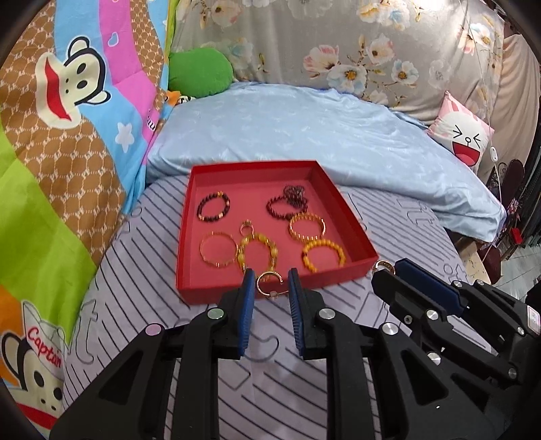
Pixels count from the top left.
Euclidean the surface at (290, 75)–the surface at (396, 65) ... 598 millimetres
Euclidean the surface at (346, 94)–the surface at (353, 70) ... 150 millimetres
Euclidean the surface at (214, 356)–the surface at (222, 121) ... 593 millimetres
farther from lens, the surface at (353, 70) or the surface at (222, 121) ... the surface at (353, 70)
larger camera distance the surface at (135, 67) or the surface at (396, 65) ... the surface at (396, 65)
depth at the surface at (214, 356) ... 62 millimetres
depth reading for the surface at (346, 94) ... 941 millimetres
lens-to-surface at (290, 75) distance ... 905 millimetres
